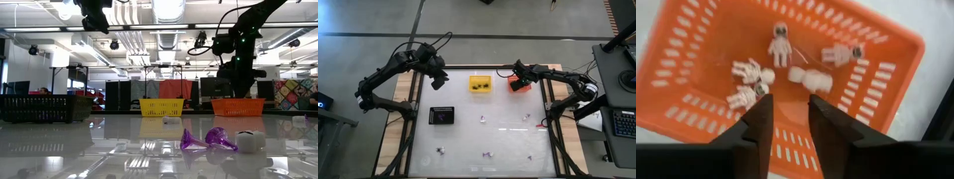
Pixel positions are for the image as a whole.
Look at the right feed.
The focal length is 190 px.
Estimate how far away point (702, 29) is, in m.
0.14
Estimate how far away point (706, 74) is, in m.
0.16
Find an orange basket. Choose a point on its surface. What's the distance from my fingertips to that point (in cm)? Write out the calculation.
Where the fingertips would meet: at (796, 105), depth ~ 10.9 cm
Orange basket: at (708, 21), depth ~ 14.6 cm
Ahead = object depth - fingertip depth = 14.6 - 10.9 = 3.7 cm
Right of the fingertips ~ -6.4 cm
Down from the fingertips ~ -5.8 cm
Total distance = sqrt(ahead**2 + right**2 + down**2) = sqrt(3.7**2 + (-6.4)**2 + (-5.8)**2) = 9.4 cm
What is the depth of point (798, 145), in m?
0.15
